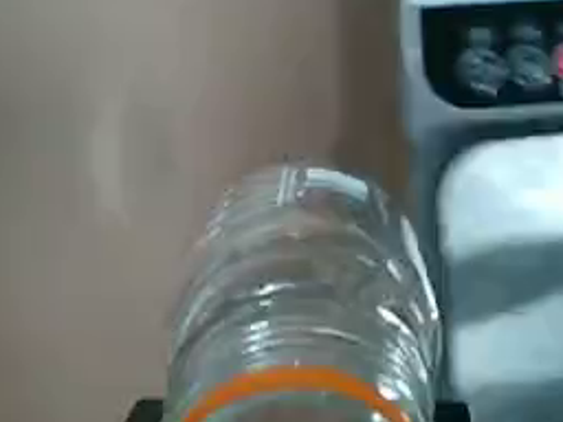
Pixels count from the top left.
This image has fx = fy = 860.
- How far is the spot at <23, 291> from me, looking through this camera? (in inches)
- ~10.7 inches
- Measure the straight-line distance from the spot at <513, 185> to the spot at <317, 157>. (in inches)
- ~2.4 inches
- What's the distance to the spot at <49, 418> from the camera position? (in inches)
- ~11.1 inches
